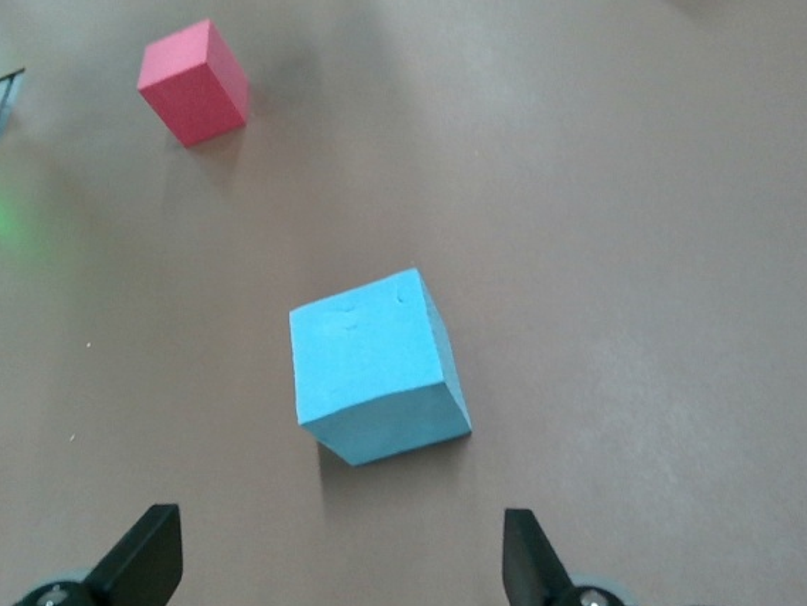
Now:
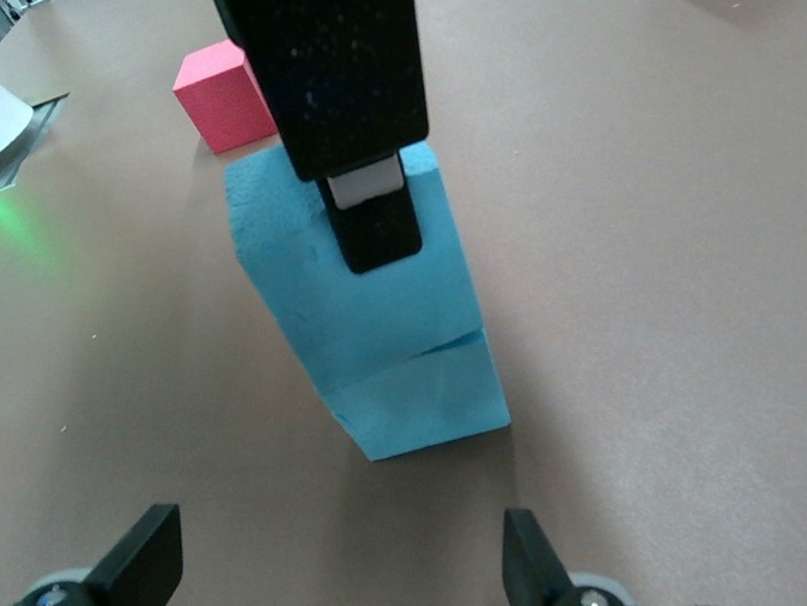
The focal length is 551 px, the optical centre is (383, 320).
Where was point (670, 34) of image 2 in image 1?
[626, 22]
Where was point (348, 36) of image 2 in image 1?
moved
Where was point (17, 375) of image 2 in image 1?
[19, 384]
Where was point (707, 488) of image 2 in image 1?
[633, 488]
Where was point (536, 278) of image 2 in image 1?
[495, 288]
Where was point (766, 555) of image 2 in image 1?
[676, 543]
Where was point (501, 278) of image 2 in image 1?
[464, 288]
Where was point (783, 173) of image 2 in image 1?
[719, 183]
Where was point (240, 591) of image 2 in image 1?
[246, 583]
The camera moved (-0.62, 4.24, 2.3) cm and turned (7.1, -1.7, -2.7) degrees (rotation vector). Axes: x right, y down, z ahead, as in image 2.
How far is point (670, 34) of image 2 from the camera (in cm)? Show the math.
In image 1: (626, 22)
Lens distortion: small
Without the rotation = (626, 22) rotated by (-7.1, 1.7, 2.7) degrees = (643, 113)
Disparity in y = 113 - 34 = 79 px
Pixels from centre = 113 - 320 = -207 px
Depth = (focal length · move down - pixels from centre · move ahead) / disparity = (551 · 4.24 - (-207) · 2.3) / 79 = (2336.24 - (-476.1)) / 79 = 2812.34 / 79 = 35.6 cm
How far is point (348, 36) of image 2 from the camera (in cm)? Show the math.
In image 1: it moved, so can't triangulate
Estimated depth ≈ 9.9 cm
